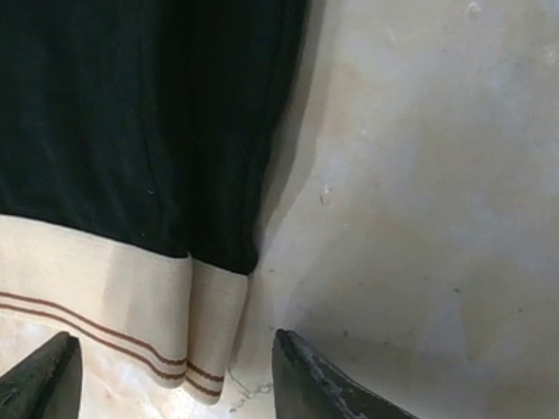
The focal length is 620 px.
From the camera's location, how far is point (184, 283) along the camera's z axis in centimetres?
14.7

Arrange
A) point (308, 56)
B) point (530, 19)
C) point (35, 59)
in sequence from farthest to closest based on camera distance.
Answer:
point (35, 59), point (308, 56), point (530, 19)

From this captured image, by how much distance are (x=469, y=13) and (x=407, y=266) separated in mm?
49

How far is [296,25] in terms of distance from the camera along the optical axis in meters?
0.13

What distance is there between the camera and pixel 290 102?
0.455 feet

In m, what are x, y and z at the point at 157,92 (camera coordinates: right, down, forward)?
(-0.027, -0.025, 0.136)

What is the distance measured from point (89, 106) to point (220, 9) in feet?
0.14

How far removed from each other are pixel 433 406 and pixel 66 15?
0.13m

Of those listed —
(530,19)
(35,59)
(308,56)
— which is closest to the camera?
(530,19)

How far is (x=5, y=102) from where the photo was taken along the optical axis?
16.7 cm

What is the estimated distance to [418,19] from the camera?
123mm

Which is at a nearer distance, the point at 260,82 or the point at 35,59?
the point at 260,82

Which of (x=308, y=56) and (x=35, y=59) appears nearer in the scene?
(x=308, y=56)

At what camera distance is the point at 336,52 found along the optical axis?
0.13 meters

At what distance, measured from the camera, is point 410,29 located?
124mm

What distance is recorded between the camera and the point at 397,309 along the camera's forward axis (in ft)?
0.44

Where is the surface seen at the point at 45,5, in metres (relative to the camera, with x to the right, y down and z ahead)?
(-0.060, -0.052, 0.155)

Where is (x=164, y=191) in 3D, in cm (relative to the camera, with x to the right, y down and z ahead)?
(-2.7, -0.4, 14.1)

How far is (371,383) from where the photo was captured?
14.1 centimetres

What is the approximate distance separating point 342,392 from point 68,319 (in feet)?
0.33

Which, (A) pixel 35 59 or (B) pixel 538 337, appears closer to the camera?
(B) pixel 538 337

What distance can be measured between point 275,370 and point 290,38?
2.94 inches

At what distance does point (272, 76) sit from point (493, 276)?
5.9 centimetres
